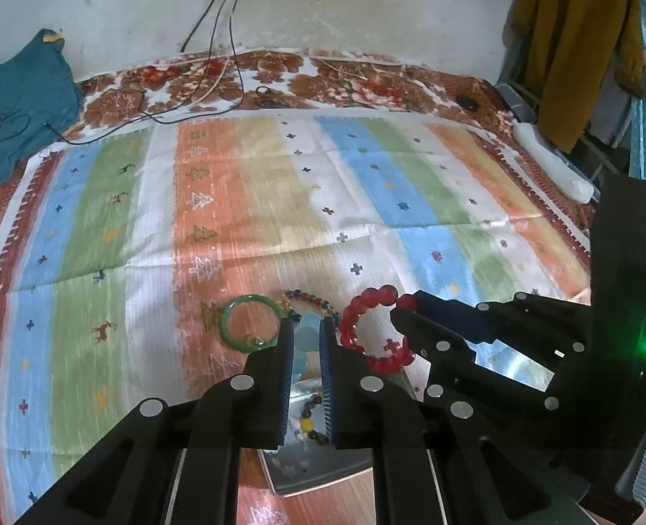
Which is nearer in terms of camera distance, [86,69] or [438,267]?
[438,267]

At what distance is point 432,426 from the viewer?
0.069 m

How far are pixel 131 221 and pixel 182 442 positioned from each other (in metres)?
0.407

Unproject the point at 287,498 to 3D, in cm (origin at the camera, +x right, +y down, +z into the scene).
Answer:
(-3.0, 22.2, 20.9)

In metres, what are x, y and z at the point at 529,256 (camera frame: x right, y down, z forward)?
(0.424, -0.009, 0.491)

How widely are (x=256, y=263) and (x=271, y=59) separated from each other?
74.6 cm

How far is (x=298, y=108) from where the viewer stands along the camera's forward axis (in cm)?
66.9

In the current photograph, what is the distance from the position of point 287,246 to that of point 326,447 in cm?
25.6

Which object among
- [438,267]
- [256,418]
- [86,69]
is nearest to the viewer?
[256,418]

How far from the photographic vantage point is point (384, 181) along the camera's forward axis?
1.735ft

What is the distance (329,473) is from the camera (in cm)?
23.2

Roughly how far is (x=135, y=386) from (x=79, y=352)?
9.0 centimetres

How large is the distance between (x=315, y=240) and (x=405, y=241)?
0.137m

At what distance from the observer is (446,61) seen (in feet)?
3.078

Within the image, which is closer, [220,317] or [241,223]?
[220,317]

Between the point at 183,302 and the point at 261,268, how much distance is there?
0.352ft

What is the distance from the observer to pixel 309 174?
19.69 inches

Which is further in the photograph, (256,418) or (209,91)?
(209,91)

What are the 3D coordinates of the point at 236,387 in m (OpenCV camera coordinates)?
(-0.025, 0.036, 0.077)

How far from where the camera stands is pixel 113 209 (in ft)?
1.226

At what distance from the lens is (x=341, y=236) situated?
1.361 ft

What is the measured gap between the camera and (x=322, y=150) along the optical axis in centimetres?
55.5

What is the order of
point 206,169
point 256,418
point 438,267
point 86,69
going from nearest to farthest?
point 256,418
point 438,267
point 206,169
point 86,69
